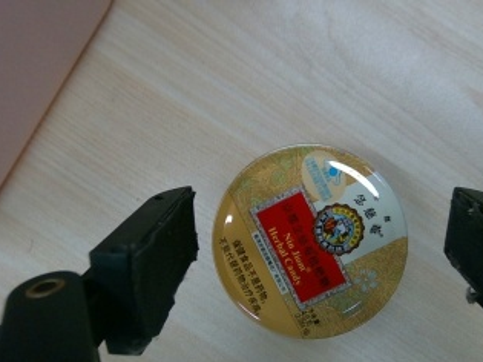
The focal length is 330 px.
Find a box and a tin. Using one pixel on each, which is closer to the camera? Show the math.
Box: pixel (19, 85), depth ≈ 14.0 cm
Tin: pixel (312, 236), depth ≈ 11.7 cm
Compare the depths: 11.7 < 14.0
Answer: tin
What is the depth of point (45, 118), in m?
0.143
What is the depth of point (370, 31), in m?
0.138
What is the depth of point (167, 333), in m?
0.144
